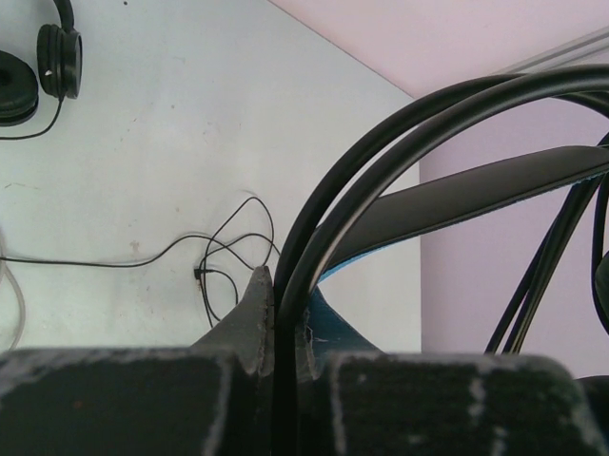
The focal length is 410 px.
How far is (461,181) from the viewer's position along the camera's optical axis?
0.125 meters

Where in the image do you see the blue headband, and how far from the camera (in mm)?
(477,190), 120 mm

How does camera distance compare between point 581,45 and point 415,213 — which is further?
point 581,45

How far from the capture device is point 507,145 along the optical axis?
84.1 centimetres

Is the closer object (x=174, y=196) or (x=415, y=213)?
(x=415, y=213)

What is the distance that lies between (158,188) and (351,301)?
381mm

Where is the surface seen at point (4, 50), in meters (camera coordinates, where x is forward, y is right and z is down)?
(0.403, -0.305, -0.180)

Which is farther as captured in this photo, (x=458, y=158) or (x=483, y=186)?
(x=458, y=158)

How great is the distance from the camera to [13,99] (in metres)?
0.364

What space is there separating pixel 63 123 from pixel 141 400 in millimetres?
489

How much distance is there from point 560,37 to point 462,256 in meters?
0.441

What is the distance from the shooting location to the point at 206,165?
0.550m

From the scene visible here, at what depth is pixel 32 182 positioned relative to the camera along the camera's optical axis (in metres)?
0.406

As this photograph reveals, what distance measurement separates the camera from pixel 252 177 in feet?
1.970

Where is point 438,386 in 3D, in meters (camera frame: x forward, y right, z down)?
(0.033, 0.011, 0.013)

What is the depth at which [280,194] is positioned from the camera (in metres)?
0.633

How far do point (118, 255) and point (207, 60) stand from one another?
30.1 cm

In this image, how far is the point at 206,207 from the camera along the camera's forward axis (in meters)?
0.540
